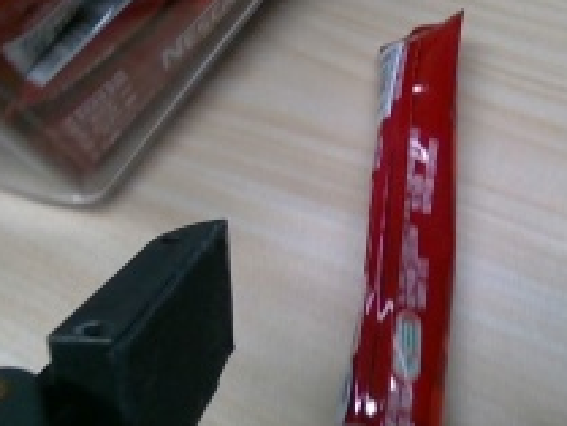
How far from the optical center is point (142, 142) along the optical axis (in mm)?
161

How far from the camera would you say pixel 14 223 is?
0.534 feet

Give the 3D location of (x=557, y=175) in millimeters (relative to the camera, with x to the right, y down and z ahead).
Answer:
(71, -10, 144)

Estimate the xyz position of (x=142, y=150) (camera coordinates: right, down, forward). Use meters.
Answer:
(-0.037, -0.017, 0.170)

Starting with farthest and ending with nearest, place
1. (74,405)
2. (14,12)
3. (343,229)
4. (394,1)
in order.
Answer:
(394,1)
(343,229)
(14,12)
(74,405)

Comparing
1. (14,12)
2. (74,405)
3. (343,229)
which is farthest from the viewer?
(343,229)

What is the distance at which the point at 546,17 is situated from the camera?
0.175m

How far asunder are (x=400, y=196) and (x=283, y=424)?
0.180 ft

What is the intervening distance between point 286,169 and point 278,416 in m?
0.064

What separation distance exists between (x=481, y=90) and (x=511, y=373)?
82 mm

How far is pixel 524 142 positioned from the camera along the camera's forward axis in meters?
0.151

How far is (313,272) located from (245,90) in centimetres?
6.4

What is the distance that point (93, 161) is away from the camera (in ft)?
0.499

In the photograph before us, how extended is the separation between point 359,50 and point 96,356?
5.41 inches

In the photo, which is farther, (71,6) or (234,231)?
(234,231)

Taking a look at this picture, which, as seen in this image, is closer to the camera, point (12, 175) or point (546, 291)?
point (546, 291)

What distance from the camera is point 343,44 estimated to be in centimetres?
18.1

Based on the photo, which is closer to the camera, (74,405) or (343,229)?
(74,405)

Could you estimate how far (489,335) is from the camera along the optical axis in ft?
0.411

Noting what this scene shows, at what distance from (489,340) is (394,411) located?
3.1 centimetres

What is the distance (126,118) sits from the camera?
154 millimetres

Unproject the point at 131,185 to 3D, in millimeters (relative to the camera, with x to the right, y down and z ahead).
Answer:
(-39, -7, 164)

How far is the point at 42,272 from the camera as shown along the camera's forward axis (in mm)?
153
